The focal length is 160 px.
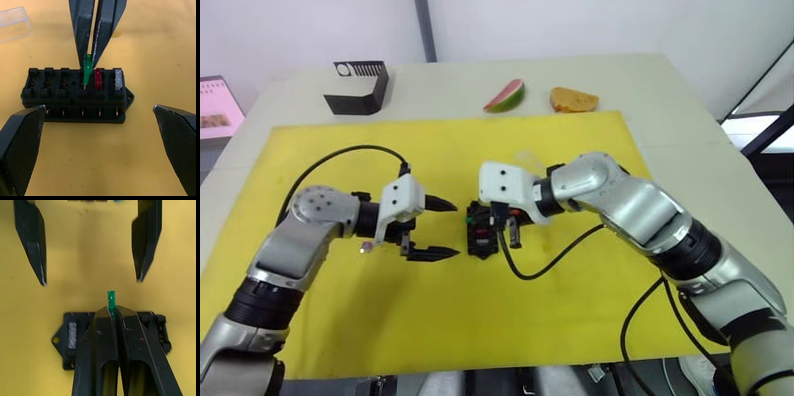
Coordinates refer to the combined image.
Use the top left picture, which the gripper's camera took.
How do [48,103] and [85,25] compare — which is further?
[48,103]

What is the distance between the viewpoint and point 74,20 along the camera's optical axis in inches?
3.76

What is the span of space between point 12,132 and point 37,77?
9.0 centimetres

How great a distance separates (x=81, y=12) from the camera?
9.6cm

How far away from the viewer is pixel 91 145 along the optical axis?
13.7 cm

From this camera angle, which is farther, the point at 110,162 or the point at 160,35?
the point at 160,35

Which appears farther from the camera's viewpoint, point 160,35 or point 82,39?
point 160,35

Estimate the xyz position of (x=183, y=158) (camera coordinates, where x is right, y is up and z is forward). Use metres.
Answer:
(0.039, -0.028, 0.076)

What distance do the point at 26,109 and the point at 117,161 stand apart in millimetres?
82

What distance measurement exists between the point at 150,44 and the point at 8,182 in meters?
0.203

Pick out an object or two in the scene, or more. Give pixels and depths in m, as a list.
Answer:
- fuse box (77, 95): 0.133 m
- green fuse (88, 73): 0.132 m

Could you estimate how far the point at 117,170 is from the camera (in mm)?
125

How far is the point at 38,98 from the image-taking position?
0.435 feet

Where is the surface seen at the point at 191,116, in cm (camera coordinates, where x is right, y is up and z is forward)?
(4.3, -0.8, 7.7)

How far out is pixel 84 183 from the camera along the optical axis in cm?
12.0

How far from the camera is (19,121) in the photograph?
0.067 metres

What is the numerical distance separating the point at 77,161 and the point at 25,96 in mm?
69

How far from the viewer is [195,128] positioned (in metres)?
0.070
